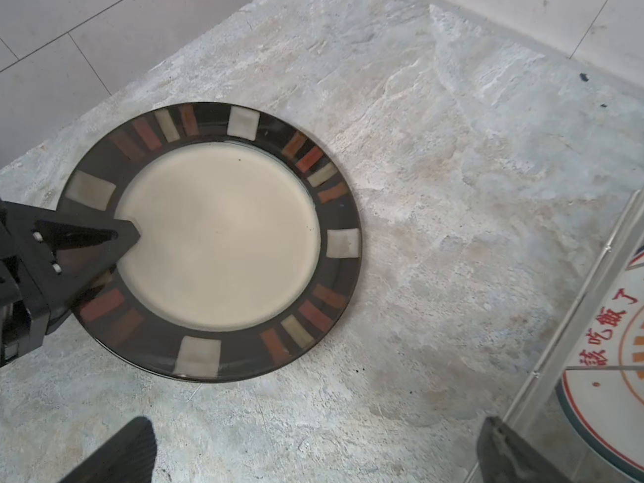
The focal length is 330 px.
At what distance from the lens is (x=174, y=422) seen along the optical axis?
23.1 cm

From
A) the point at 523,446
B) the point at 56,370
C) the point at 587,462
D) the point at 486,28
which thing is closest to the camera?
the point at 523,446

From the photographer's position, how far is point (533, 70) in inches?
14.59

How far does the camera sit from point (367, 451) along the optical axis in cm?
22.1

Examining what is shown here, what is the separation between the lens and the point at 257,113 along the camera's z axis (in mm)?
310

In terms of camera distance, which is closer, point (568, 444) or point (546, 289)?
point (568, 444)

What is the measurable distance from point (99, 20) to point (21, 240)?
0.342 m

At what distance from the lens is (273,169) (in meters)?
0.303

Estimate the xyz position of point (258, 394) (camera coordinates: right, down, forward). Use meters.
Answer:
(-0.046, 0.104, 0.237)

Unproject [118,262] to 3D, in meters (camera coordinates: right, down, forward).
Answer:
(-0.145, 0.014, 0.230)

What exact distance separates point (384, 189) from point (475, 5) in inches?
11.90

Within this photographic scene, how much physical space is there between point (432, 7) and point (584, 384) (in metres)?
0.418

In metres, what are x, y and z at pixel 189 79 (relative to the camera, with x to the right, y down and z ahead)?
(-0.159, -0.180, 0.392)

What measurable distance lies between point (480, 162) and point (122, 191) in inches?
12.29

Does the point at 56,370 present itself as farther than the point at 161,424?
Yes

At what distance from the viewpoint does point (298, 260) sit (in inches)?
10.62

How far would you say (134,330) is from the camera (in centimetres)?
20.9

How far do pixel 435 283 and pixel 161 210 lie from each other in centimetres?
22.7

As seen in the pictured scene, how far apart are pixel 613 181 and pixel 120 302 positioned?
0.411 metres

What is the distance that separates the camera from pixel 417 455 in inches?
8.63

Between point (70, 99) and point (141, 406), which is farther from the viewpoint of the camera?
point (70, 99)

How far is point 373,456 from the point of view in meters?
0.220

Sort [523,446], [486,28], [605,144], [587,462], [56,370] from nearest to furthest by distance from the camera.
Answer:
[523,446] < [587,462] < [56,370] < [605,144] < [486,28]
